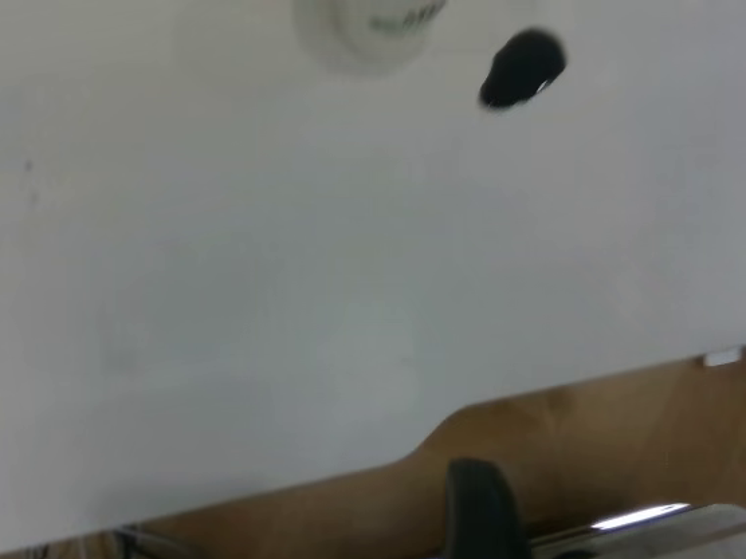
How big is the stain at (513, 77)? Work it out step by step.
Actual size ≈ 6.8 cm
Opposite edges: (485, 106), (554, 37)
Size in pixels = √((554 - 485)² + (106 - 37)²) = 98 px
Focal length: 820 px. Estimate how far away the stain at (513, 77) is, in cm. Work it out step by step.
Depth = focal length × actual size / size in pixels = 820 × 6.8 / 98 = 56.9 cm
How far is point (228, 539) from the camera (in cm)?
125.1
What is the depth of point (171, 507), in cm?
48.3
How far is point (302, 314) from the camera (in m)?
0.508
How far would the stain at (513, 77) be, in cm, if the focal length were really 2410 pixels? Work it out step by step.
Depth = focal length × actual size / size in pixels = 2410 × 6.8 / 98 = 167.2 cm
